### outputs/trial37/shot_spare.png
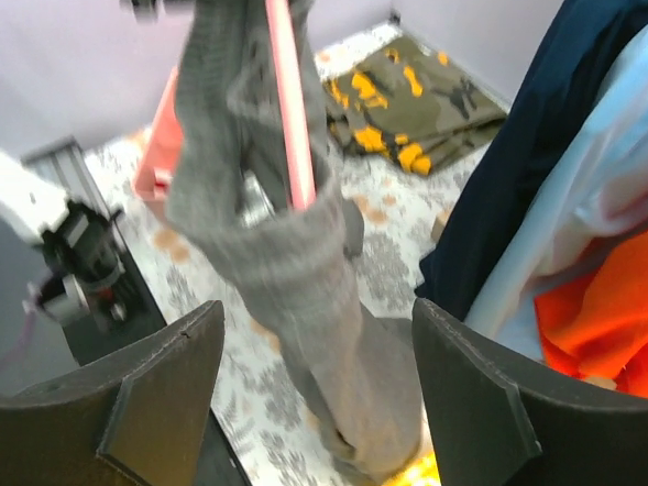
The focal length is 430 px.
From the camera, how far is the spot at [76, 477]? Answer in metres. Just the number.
0.062
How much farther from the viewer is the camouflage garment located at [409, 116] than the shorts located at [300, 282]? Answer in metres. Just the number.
0.565
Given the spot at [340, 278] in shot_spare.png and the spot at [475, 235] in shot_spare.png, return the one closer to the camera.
spot at [340, 278] in shot_spare.png
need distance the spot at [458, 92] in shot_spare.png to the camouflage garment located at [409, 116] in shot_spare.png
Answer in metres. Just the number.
0.108
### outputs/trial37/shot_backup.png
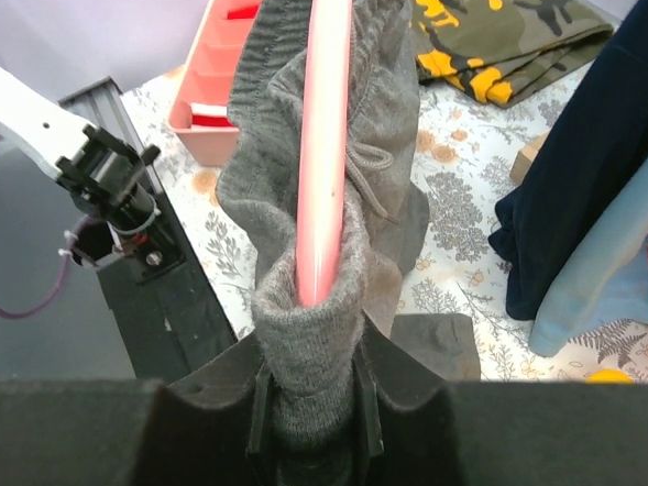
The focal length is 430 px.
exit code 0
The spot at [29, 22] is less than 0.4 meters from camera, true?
No.
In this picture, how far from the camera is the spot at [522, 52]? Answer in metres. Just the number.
0.612
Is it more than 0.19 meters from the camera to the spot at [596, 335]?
Yes.
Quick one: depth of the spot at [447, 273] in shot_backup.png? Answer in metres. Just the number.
0.496
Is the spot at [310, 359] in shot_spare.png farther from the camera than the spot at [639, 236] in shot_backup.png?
No.
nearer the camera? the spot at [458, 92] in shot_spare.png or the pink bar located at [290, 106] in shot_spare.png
pink bar located at [290, 106] in shot_spare.png
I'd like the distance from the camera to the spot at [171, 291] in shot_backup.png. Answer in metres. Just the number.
0.533
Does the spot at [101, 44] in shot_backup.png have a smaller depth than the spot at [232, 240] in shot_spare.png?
No.
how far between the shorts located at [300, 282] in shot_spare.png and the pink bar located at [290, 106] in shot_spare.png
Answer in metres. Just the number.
0.084
